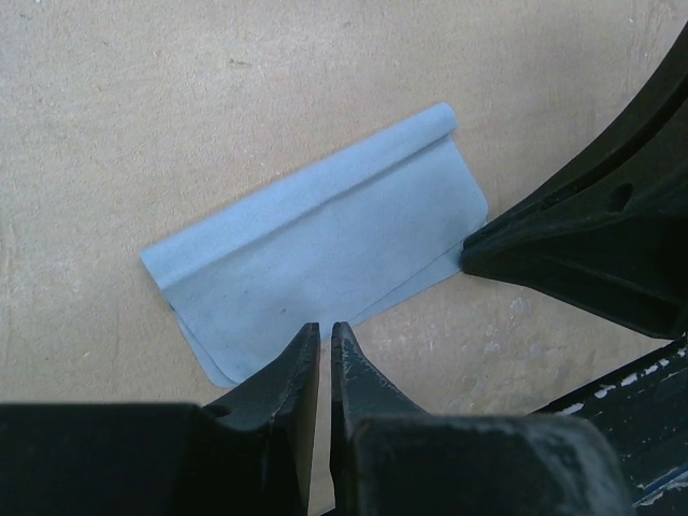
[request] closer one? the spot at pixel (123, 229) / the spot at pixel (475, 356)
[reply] the spot at pixel (123, 229)
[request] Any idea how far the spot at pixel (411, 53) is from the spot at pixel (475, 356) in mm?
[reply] 140 millimetres
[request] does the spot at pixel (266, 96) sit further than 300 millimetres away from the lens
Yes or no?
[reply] no
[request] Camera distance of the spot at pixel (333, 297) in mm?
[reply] 172 millimetres
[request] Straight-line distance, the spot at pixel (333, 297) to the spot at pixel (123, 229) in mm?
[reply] 82 millimetres
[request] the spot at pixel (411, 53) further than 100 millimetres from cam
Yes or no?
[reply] yes
